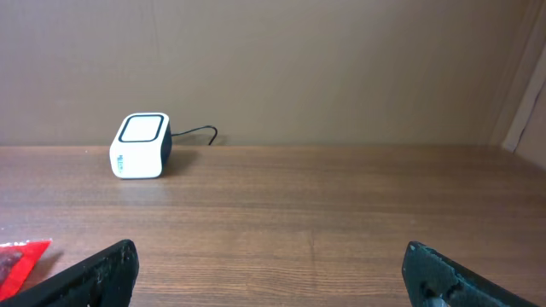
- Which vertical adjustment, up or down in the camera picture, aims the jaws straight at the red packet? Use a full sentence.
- To line up on the red packet, the camera view shows the gripper should go down.
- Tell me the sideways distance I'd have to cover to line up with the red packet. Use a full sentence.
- Taken left-right from the claw, the red packet is located 282 millimeters to the left.
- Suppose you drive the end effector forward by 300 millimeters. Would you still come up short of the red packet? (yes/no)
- no
